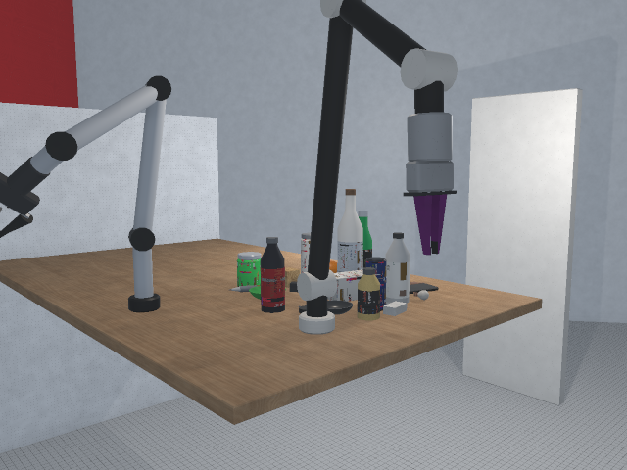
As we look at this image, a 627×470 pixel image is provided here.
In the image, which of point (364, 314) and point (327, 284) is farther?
point (364, 314)

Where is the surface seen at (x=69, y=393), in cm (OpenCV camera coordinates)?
(-103.5, 67.2, 238.5)

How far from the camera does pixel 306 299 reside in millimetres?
1217

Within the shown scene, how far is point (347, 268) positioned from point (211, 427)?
1235mm

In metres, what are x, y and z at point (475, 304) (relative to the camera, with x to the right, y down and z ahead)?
(0.439, 0.187, 1.469)

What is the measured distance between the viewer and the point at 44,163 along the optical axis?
1.168m

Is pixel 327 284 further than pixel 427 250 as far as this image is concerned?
Yes

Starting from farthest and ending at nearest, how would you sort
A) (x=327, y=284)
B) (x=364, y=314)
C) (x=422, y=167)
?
(x=364, y=314), (x=327, y=284), (x=422, y=167)

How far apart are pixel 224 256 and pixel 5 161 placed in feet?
2.939

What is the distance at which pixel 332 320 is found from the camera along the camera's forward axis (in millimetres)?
1227

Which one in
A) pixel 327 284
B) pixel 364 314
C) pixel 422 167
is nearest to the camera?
pixel 422 167

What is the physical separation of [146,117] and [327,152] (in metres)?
0.516

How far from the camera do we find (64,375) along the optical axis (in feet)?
7.759

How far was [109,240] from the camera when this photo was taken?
2435 mm

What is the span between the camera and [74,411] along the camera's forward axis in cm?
240.9

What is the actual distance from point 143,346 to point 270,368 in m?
0.303

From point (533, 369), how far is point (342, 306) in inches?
65.52

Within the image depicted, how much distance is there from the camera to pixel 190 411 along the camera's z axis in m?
2.576

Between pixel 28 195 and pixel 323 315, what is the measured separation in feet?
2.290

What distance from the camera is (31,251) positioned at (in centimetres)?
223.7

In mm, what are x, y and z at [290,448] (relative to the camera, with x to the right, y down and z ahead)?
(-91, 864, 2226)

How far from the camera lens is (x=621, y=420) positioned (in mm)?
2420
